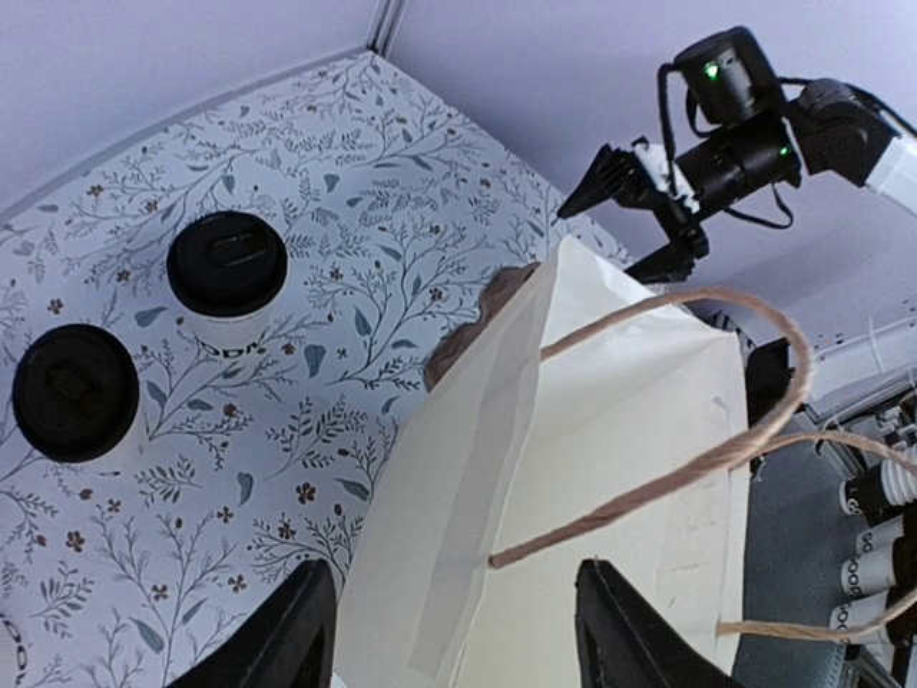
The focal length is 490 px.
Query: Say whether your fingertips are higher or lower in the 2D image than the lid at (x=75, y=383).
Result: lower
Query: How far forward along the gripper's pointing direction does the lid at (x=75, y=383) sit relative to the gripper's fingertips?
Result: 0.131 metres
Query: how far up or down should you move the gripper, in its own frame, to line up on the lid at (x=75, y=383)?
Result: 0.036 metres down
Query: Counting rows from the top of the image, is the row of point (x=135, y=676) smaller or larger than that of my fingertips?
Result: larger
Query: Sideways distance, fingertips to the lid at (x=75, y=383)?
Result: 0.225 metres to the left
